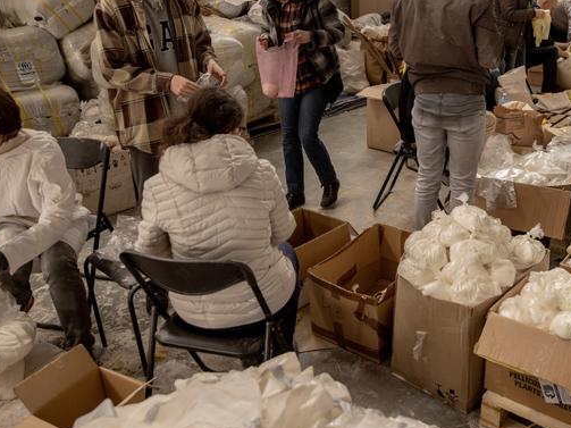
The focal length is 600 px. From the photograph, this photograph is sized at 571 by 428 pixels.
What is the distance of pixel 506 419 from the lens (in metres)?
2.03

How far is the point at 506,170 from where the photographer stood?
3.24 meters

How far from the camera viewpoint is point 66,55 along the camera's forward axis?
4.81 metres

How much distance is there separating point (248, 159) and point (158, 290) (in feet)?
2.03

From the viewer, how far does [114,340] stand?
2.66 metres

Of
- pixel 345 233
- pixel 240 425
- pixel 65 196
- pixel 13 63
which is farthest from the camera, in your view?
pixel 13 63

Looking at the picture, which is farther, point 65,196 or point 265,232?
point 65,196

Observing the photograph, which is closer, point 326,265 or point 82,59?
point 326,265

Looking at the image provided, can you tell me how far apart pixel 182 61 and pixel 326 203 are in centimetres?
144

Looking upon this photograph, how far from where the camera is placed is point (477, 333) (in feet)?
6.58

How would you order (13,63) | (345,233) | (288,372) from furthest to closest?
(13,63) → (345,233) → (288,372)

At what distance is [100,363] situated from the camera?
2.50 meters

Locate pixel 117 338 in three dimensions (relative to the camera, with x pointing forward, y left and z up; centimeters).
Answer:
(267, 74, -55)

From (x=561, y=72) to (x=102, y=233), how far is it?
4585 millimetres

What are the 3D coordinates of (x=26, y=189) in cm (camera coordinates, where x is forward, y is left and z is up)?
(230, 98, 10)

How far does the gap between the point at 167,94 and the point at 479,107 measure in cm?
141

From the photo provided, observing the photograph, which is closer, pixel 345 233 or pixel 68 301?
pixel 68 301

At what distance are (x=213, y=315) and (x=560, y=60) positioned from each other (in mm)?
5195

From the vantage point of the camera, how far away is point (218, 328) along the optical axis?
1909mm

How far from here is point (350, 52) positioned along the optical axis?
6336 mm

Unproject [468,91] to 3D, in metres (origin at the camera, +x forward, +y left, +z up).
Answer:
(2.59, -0.80, 0.54)

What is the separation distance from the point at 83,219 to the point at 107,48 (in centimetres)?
73

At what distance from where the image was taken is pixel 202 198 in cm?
181
